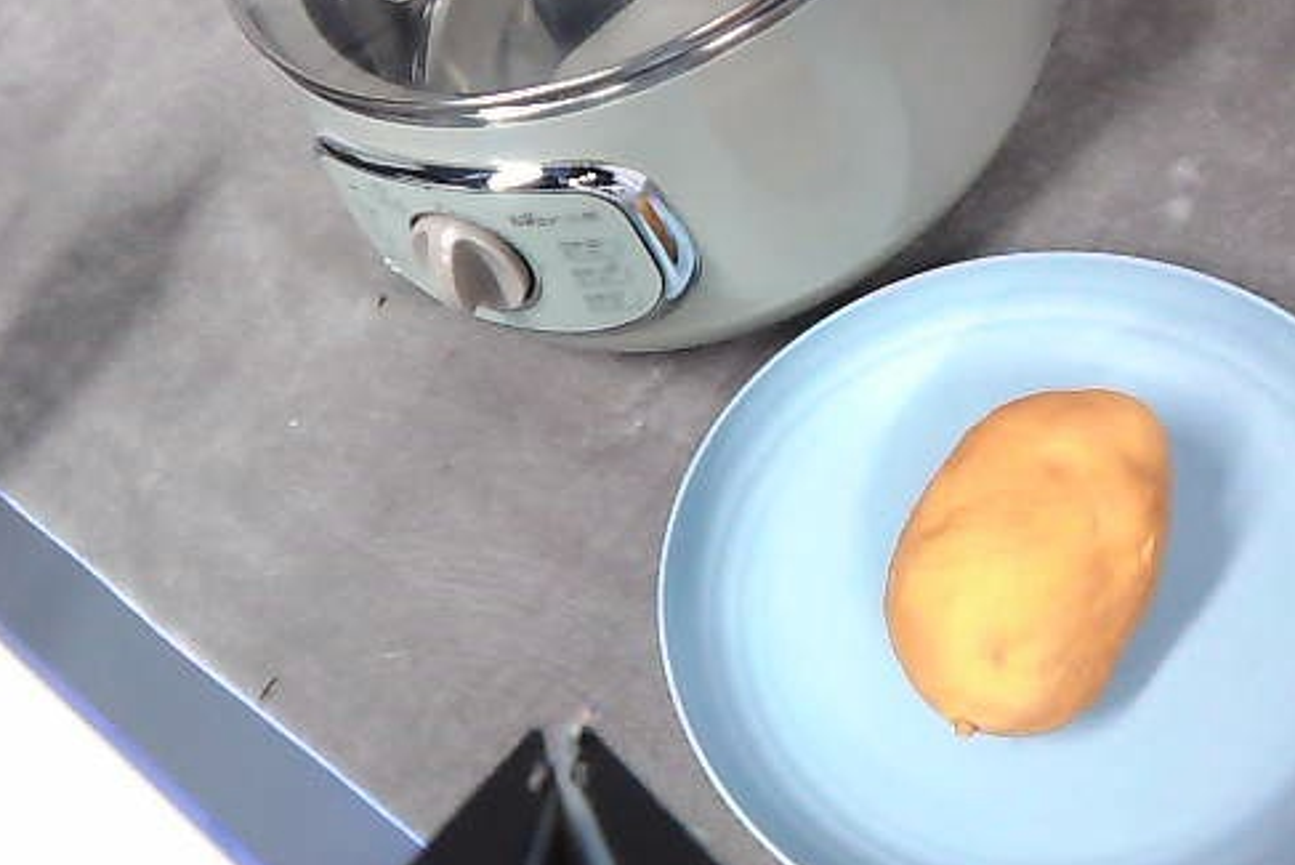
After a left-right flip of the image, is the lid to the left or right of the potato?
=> Right.
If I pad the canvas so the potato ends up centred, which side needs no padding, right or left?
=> Left.
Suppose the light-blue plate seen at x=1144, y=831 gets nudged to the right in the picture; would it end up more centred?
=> No.
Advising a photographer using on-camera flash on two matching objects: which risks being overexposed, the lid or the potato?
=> The potato.
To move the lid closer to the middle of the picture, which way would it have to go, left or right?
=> Right.
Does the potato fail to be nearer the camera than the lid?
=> No.
